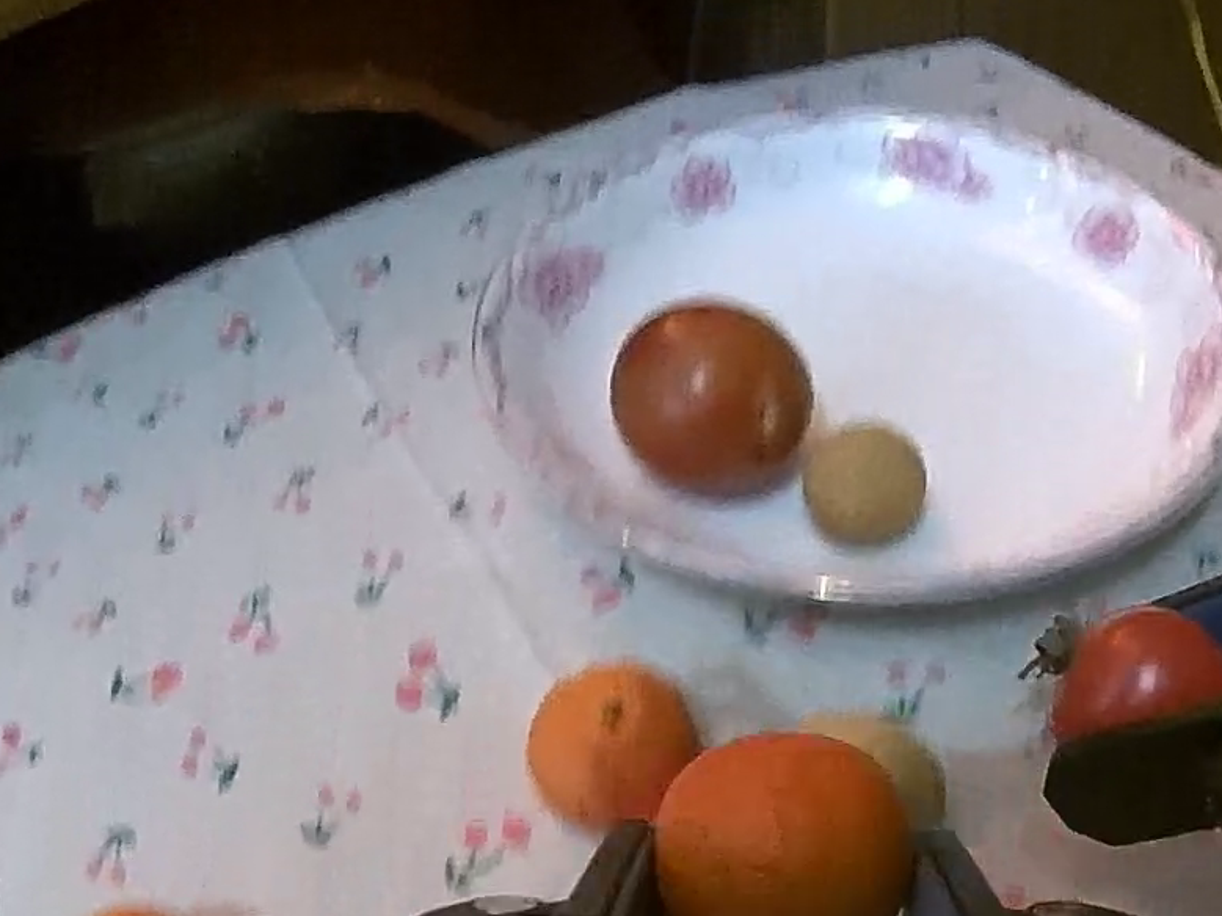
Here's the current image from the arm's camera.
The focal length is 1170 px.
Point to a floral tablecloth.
<148, 592>
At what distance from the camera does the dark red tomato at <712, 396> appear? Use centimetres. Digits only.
23.2
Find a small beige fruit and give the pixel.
<861, 482>
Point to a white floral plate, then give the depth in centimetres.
<1086, 309>, 29.3cm
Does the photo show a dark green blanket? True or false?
False
